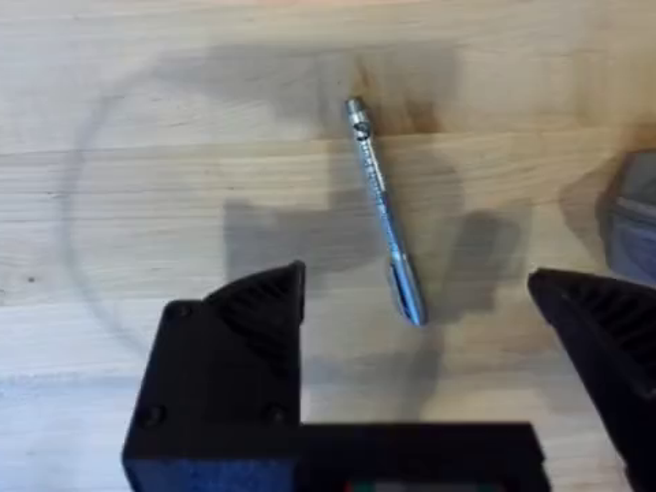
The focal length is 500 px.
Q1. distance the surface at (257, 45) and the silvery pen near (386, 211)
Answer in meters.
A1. ~0.120 m

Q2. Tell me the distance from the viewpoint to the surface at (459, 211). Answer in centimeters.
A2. ~30.7 cm

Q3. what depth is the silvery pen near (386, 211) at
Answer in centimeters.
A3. ~30.0 cm

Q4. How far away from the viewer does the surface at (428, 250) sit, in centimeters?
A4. ~31.1 cm

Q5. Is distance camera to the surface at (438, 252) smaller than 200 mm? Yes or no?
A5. No

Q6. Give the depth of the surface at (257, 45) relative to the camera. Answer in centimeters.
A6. ~28.0 cm

